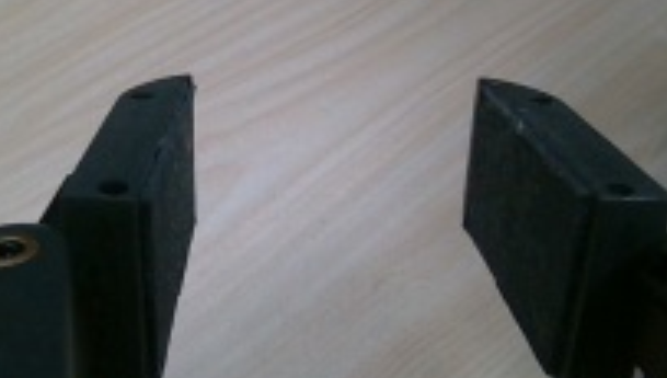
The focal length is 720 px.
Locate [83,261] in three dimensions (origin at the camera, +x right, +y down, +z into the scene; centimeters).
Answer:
(-2.8, 0.8, 7.9)

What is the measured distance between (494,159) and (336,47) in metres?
0.172

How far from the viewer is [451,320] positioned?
214 millimetres

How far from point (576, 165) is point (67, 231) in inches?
2.36

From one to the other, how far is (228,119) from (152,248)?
0.554 feet

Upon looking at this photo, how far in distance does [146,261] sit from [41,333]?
19 mm

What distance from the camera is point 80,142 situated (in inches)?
9.16

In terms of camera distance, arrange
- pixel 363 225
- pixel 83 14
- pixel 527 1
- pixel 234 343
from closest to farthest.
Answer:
pixel 234 343
pixel 363 225
pixel 83 14
pixel 527 1

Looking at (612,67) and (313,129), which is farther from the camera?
(612,67)

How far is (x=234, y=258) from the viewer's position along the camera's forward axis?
8.51 inches

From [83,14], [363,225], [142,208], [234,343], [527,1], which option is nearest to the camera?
[142,208]

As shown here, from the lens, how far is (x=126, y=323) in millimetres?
83

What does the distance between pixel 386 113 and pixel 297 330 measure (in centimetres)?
8.9

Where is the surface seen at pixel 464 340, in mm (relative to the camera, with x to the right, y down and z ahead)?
(37, 43, 211)

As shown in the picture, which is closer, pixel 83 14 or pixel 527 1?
pixel 83 14

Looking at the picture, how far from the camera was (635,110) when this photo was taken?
273 mm

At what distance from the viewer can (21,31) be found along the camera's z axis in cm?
25.9

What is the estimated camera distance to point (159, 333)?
0.086 metres

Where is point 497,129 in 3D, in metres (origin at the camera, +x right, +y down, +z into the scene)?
(0.024, -0.009, 0.108)

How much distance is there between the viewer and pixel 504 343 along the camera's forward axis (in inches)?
8.35

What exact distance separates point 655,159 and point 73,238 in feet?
0.749

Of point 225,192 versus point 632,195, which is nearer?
point 632,195

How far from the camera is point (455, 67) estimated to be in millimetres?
275
